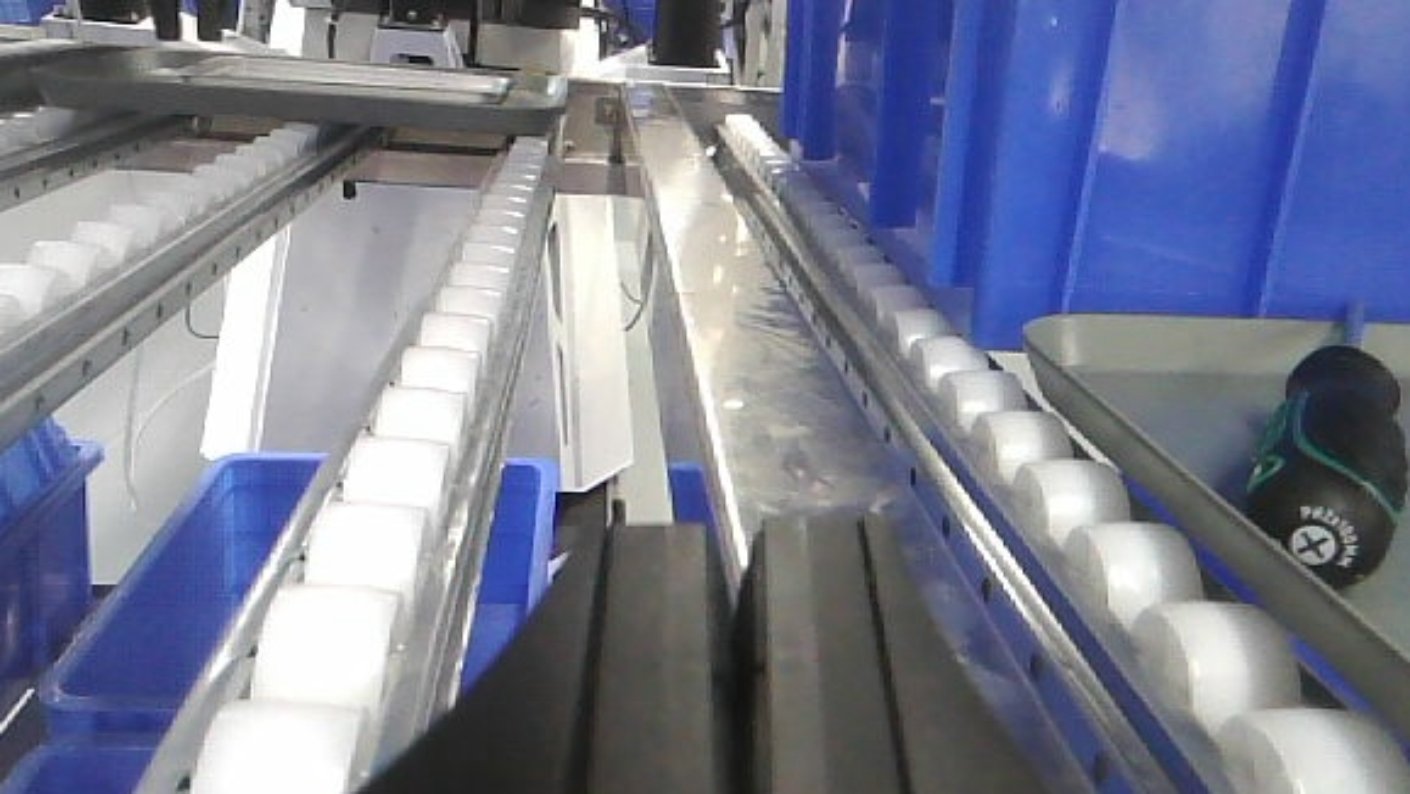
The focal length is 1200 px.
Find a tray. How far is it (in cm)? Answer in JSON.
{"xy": [161, 81], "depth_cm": 82.4}
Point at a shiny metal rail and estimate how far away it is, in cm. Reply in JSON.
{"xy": [37, 368], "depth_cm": 38.9}
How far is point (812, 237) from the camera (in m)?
0.613
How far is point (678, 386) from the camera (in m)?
0.369
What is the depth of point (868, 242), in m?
0.569
